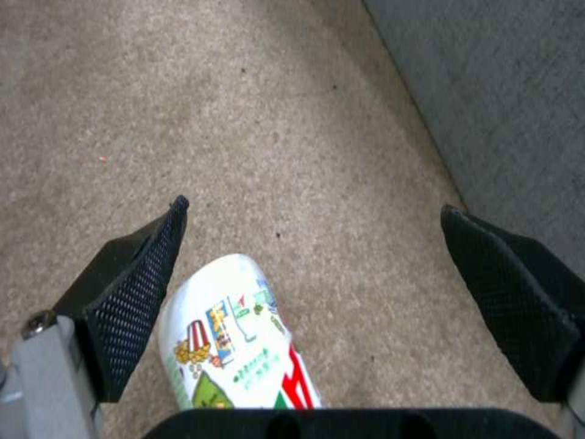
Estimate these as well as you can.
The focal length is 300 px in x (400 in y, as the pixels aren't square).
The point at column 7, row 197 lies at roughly 6 inches from the camera.
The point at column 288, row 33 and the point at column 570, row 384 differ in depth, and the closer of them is the point at column 570, row 384.
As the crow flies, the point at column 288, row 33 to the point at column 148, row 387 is 10 inches.
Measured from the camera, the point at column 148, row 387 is 6 inches away.
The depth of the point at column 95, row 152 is 7 inches.
